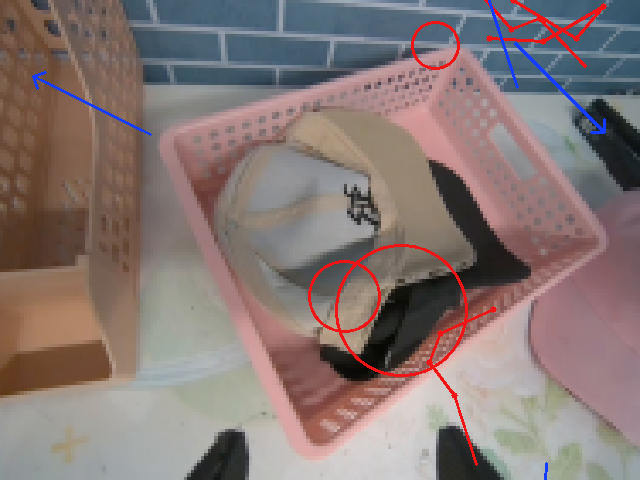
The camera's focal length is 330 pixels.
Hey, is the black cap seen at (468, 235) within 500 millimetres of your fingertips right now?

Yes.

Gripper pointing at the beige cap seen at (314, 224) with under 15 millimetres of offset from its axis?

No.

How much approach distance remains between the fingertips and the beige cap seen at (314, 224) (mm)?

185

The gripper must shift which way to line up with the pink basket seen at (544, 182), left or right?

right

